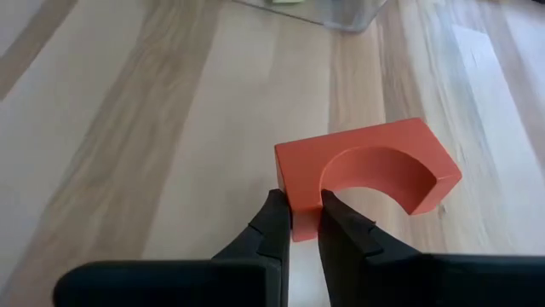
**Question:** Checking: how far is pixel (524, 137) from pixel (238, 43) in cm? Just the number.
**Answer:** 24.5

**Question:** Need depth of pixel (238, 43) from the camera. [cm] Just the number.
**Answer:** 19.9

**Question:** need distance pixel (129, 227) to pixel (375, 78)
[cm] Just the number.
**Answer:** 19.5

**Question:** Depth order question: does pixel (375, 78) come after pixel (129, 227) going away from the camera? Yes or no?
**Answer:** yes

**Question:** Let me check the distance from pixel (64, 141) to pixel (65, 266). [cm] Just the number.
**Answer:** 6.2

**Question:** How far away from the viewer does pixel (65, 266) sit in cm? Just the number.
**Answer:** 11.6

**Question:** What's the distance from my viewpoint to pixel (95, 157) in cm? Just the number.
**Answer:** 14.0

